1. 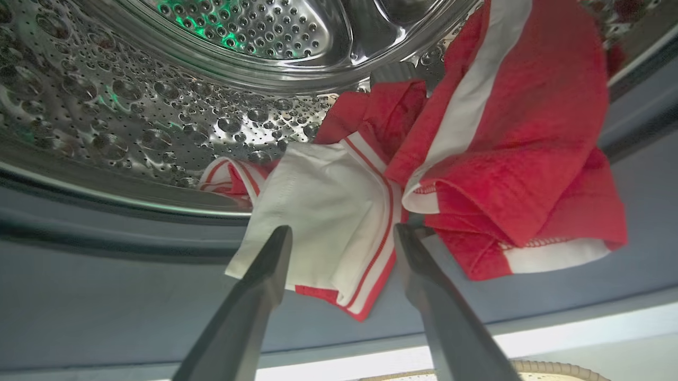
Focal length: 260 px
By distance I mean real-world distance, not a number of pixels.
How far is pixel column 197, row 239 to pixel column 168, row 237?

About 14 millimetres

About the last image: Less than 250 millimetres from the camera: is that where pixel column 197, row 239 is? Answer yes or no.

Yes

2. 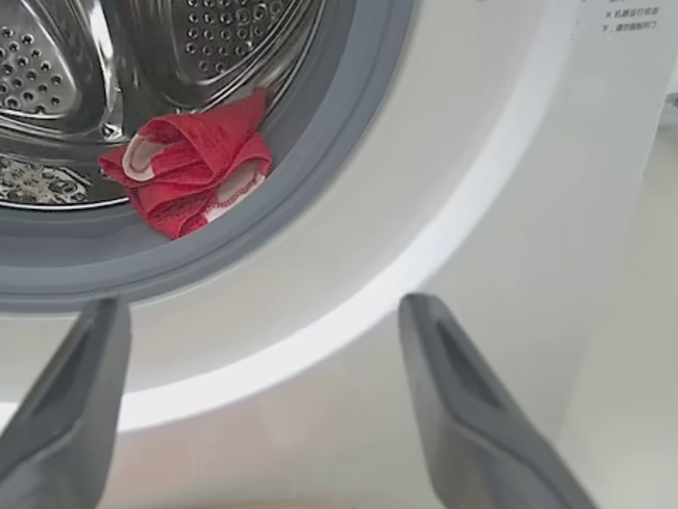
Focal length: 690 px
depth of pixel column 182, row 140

About 319 millimetres

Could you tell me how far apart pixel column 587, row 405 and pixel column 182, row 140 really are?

About 478 millimetres

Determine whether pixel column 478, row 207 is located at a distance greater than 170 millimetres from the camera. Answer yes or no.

Yes

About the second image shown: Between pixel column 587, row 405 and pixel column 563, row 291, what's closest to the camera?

Pixel column 563, row 291

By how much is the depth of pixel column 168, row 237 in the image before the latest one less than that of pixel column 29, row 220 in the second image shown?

197 millimetres

